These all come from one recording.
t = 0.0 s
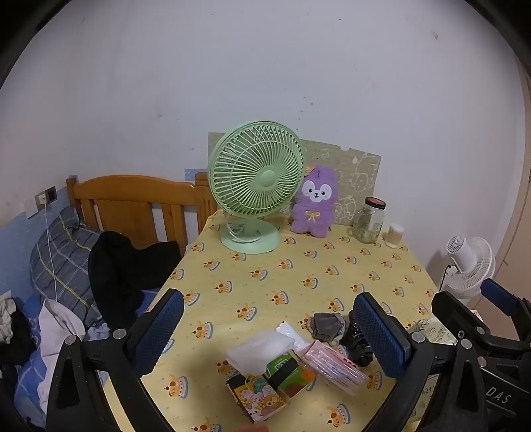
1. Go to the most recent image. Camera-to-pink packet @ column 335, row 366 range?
The camera is 23.3 centimeters from the pink packet @ column 335, row 366.
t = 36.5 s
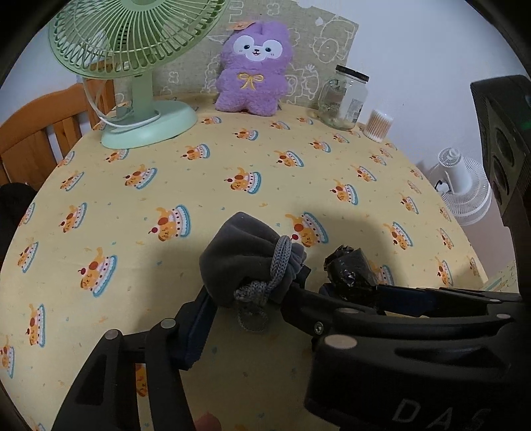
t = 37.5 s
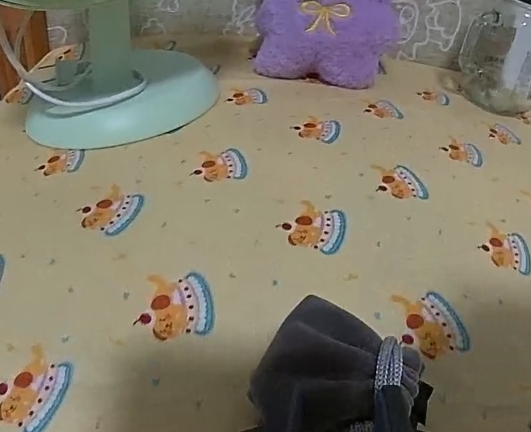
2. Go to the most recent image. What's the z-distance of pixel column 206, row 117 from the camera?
It's 33.1 centimeters away.
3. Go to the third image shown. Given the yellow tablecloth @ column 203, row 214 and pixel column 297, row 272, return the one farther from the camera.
The yellow tablecloth @ column 203, row 214, it's more distant.
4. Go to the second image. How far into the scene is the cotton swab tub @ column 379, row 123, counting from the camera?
The camera is 36.5 centimeters from the cotton swab tub @ column 379, row 123.
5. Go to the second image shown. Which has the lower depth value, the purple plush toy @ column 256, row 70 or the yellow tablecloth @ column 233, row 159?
The yellow tablecloth, I think.
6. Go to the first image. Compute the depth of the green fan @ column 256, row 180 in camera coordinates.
38.5 centimeters, roughly.
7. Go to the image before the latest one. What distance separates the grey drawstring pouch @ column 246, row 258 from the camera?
Roughly 9.7 centimeters from the viewpoint.
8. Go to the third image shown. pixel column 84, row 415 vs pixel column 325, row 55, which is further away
Pixel column 325, row 55 is deeper.
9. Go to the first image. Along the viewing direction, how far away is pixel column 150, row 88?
It's roughly 52.8 centimeters from the lens.
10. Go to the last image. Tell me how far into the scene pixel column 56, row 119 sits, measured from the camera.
It's roughly 29.9 centimeters from the lens.
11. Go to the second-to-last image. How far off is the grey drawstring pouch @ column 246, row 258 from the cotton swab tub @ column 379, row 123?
Around 45.6 centimeters, point to point.
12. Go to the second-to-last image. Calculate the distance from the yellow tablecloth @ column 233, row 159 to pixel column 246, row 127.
Estimated: 10.4 centimeters.
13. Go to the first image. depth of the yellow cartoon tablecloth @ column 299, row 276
Roughly 46.1 centimeters.
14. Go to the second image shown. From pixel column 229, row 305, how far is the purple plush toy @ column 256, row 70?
Around 36.4 centimeters.
